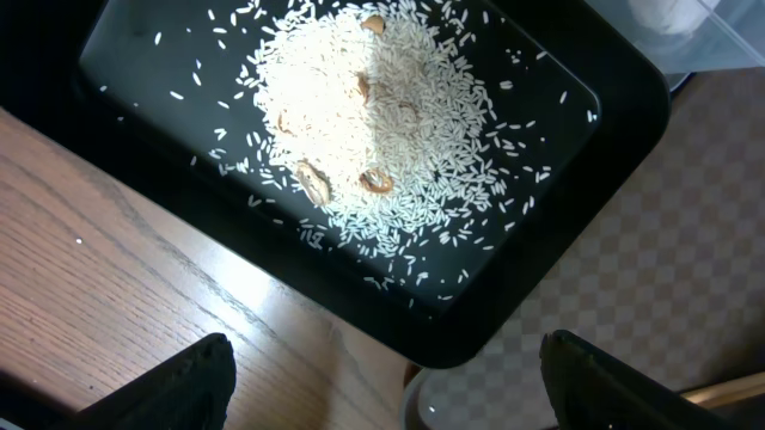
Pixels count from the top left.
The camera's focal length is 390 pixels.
Question: does the black tray @ [436, 333] fall within 69 millimetres of gripper tips
Answer: no

